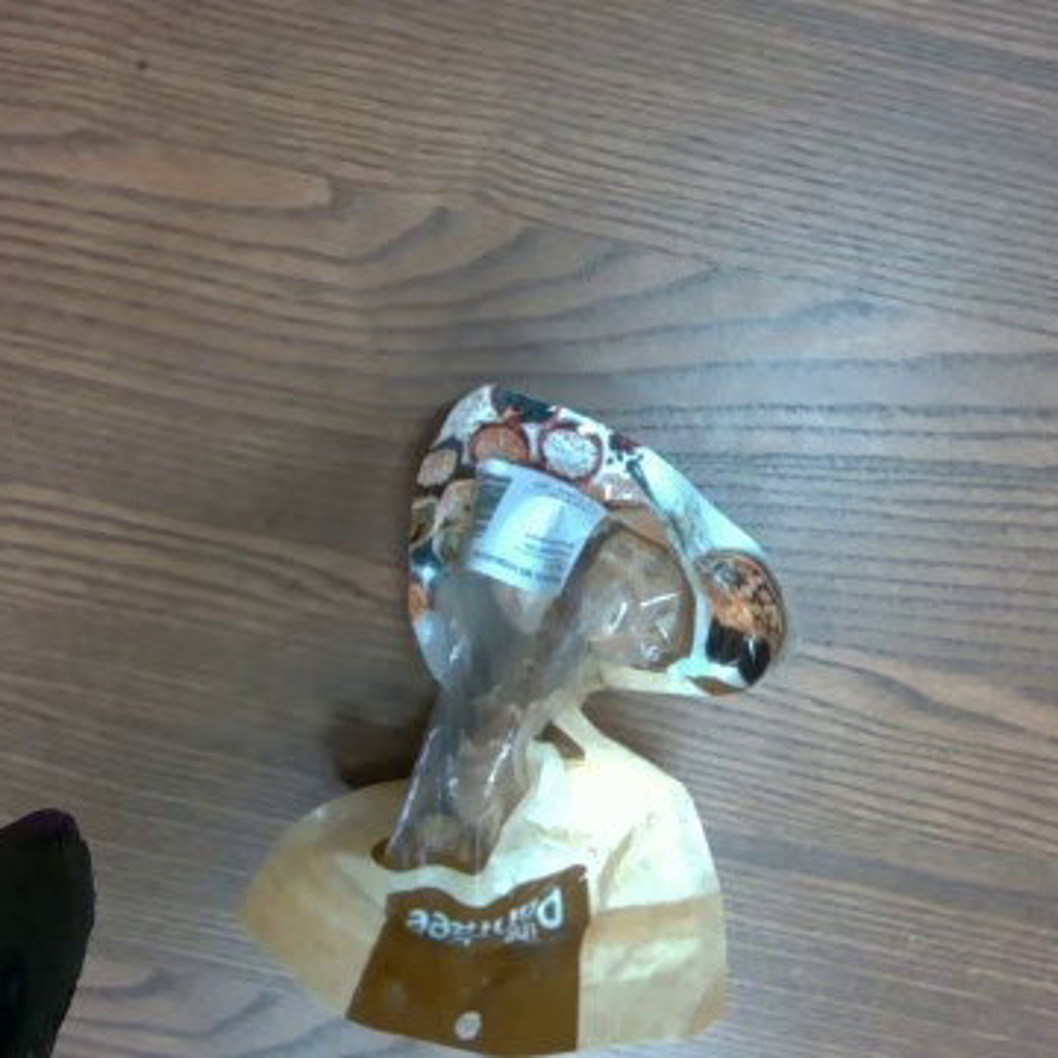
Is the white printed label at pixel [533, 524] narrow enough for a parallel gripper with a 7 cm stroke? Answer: yes
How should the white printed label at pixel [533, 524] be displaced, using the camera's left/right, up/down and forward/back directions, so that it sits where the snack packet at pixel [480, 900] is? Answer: left by 1.6 cm; down by 11.4 cm; back by 0.1 cm
